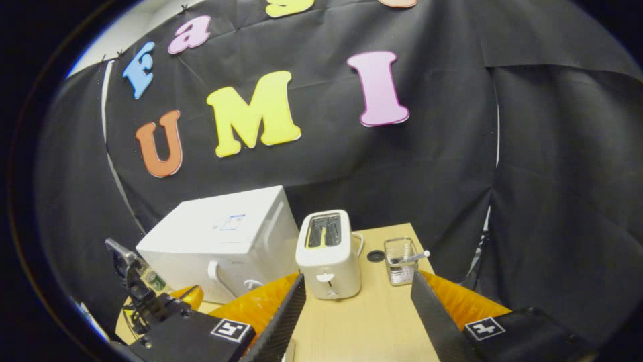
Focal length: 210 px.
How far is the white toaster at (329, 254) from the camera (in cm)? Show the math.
Actual size ≈ 13.6 cm
Edge pixels: (295, 254), (356, 254)
Size in the image = 356 - 295 = 61 px
Depth = focal length × actual size / size in the image = 210 × 13.6 / 61 = 46.8 cm
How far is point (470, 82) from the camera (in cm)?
61.6
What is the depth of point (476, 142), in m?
0.721
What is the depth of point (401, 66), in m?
0.603
